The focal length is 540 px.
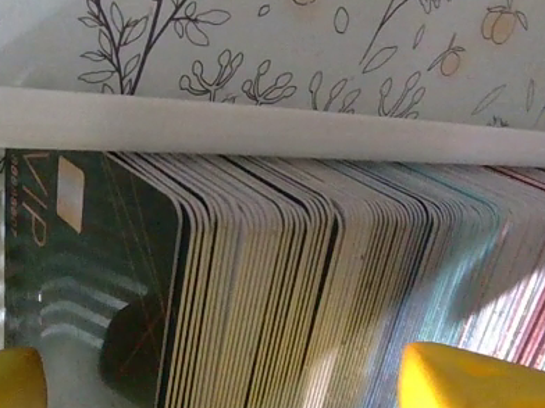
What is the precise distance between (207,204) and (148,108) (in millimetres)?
16

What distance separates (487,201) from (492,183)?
1.3cm

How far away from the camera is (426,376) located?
87mm

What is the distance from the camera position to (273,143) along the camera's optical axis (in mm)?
85

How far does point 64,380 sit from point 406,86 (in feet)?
0.367

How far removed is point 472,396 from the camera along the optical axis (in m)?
0.076

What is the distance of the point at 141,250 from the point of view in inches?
2.85

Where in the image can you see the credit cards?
(324, 290)

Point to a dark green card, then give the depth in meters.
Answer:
(102, 278), 0.081 meters

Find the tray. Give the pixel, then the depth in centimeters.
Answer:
[186, 117], 7.5 centimeters

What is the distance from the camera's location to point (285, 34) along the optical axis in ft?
0.408

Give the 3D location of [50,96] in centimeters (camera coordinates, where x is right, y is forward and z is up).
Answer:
(-2.8, 6.5, 1.3)

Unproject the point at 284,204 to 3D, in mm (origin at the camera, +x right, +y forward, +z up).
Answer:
(1, 75, 0)

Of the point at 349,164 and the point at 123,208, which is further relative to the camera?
the point at 349,164

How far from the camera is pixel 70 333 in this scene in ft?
0.302

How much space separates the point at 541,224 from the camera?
0.105m

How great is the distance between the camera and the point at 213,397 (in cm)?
8.1

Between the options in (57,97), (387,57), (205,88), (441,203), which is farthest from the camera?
(387,57)

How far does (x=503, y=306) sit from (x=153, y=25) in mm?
89
